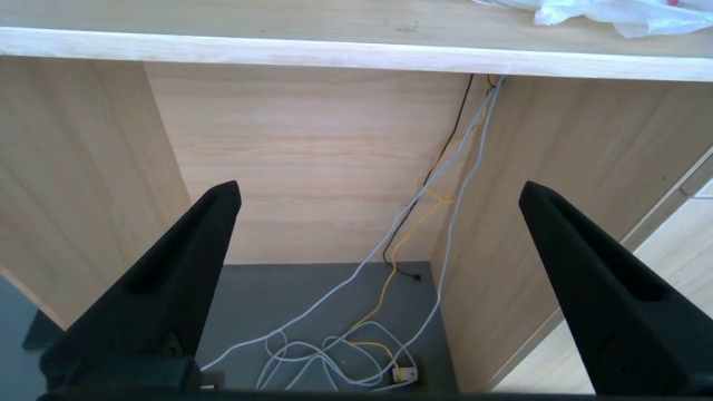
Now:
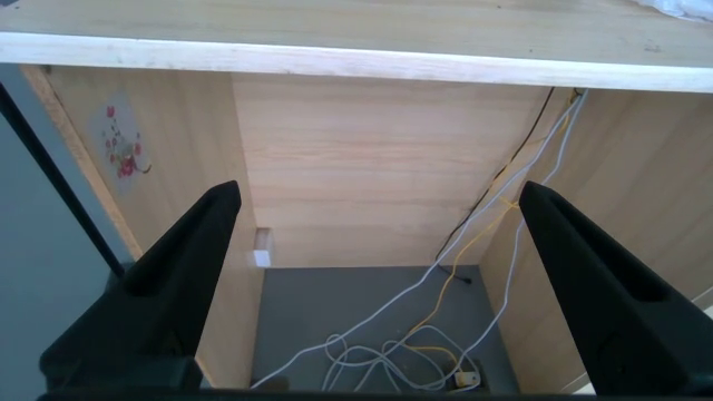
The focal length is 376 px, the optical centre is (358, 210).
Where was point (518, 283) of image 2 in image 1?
[456, 279]
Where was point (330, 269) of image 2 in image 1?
[280, 264]
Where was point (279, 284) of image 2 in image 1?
[227, 279]
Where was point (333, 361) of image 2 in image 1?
[271, 356]
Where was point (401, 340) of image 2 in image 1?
[342, 335]
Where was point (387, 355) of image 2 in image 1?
[325, 351]
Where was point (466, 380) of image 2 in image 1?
[403, 375]
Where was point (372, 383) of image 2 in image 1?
[308, 378]
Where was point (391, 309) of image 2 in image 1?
[336, 304]
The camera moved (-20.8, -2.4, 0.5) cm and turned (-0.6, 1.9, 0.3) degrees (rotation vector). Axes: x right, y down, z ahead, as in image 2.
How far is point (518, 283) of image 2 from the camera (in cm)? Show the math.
In image 1: (456, 279)
Lens distortion: small
Corrected for the turn = (456, 279) rotated by (0.6, -1.9, -0.3) degrees = (443, 274)
Parallax in x = 443 − 518 = -75 px
Pixels from centre = 443 − 358 = 85 px
Depth = (focal length × move right − pixels from centre × move ahead) ÷ parallax = (376 × (-20.8) − 85 × 0.5) ÷ (-75) = (-7820.8 − 42.5) ÷ (-75) = -7863.3 ÷ (-75) = 104.8 cm
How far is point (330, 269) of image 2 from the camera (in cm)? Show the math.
In image 1: (280, 264)
Lens distortion: small
Corrected for the turn = (280, 264) rotated by (0.6, -1.9, -0.3) degrees = (267, 261)
Parallax in x = 267 − 330 = -63 px
Pixels from centre = 267 − 358 = -91 px
Depth = (focal length × move right − pixels from centre × move ahead) ÷ parallax = (376 × (-20.8) − (-91) × 0.5) ÷ (-63) = (-7820.8 − (-45.5)) ÷ (-63) = -7775.3 ÷ (-63) = 123.4 cm
